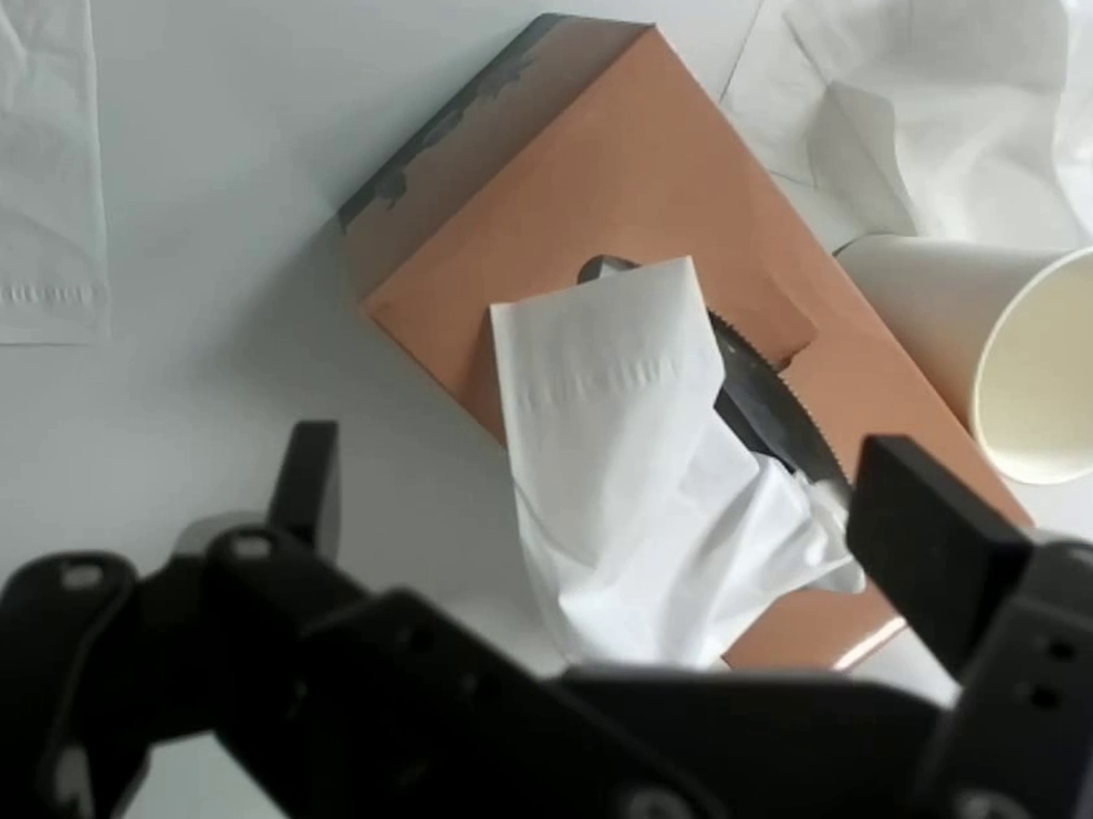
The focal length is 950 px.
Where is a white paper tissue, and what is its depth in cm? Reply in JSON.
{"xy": [624, 455], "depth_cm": 25.8}
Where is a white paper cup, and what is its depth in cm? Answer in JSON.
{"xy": [1079, 364], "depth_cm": 35.8}
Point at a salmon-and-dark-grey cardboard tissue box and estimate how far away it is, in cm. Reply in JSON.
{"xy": [599, 168], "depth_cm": 27.1}
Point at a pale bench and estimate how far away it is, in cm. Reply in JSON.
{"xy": [208, 66], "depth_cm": 36.4}
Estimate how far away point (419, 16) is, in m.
0.37
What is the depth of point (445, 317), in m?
0.28
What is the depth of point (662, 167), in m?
0.27
